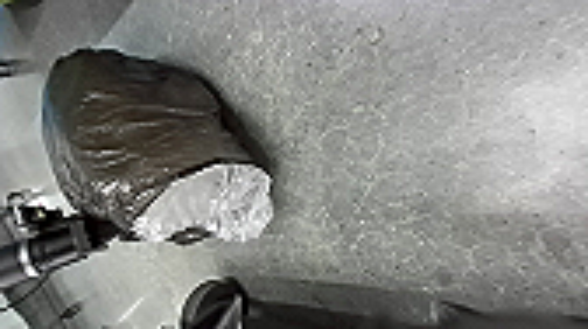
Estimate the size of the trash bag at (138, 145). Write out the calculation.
Real size: about 25.4 cm
Edge pixels: (47, 145), (243, 145)
Size in pixels = 243 - 47 = 196 px
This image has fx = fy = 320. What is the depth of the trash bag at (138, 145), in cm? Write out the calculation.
Distance = focal length * real size / size in pixels = 320 * 25.4 / 196 = 41.5 cm
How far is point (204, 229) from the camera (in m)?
0.431
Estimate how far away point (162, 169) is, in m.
0.387
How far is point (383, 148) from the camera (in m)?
0.375
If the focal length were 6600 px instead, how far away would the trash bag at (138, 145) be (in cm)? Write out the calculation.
Distance = focal length * real size / size in pixels = 6600 * 25.4 / 196 = 855.3 cm
